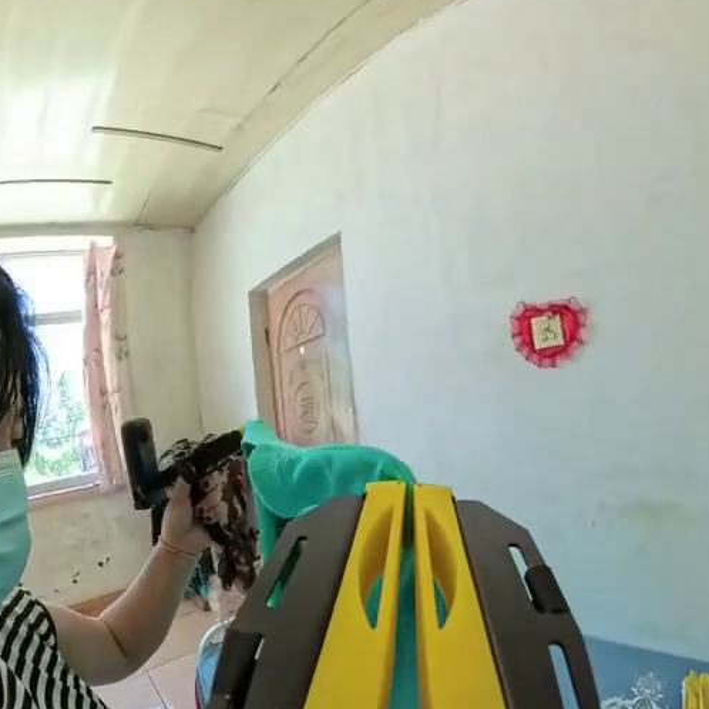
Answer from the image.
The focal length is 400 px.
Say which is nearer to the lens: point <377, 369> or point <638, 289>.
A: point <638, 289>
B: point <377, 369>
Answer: A
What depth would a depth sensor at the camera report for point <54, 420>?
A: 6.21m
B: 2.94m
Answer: B
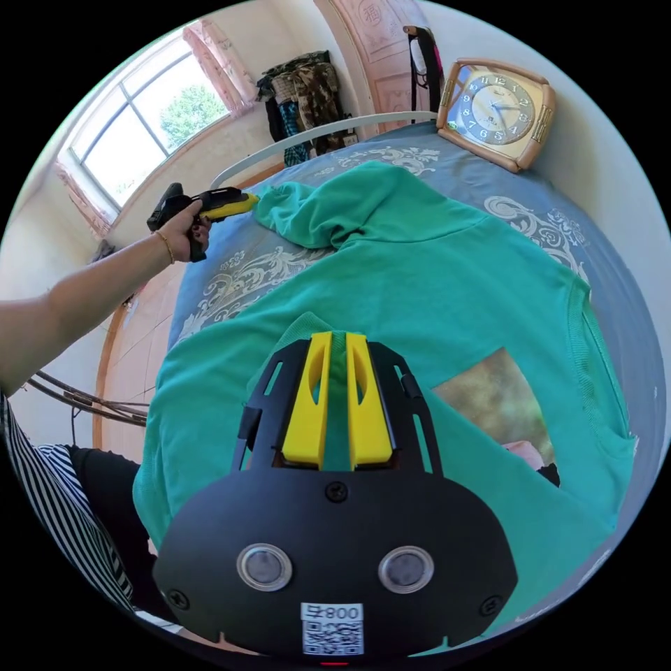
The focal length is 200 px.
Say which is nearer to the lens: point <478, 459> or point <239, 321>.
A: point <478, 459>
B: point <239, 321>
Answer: A
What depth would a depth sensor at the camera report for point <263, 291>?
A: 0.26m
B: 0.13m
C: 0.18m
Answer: A
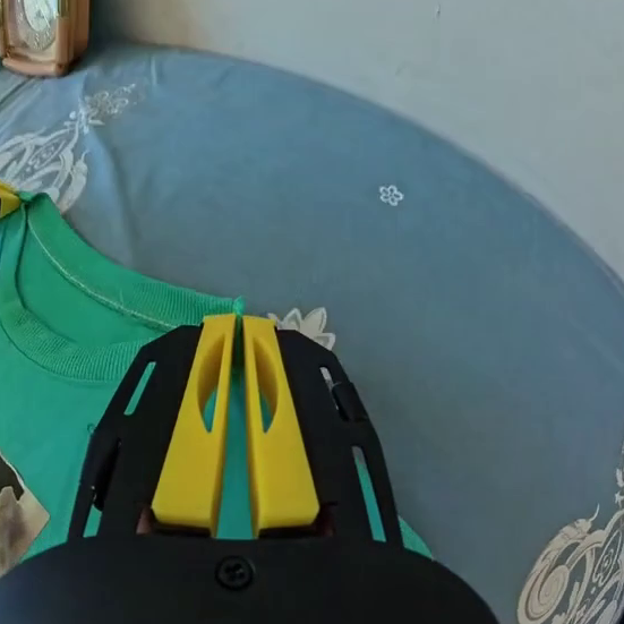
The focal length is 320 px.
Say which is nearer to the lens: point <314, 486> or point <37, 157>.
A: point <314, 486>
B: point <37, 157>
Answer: A
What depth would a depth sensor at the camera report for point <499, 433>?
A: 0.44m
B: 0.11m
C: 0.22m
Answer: C
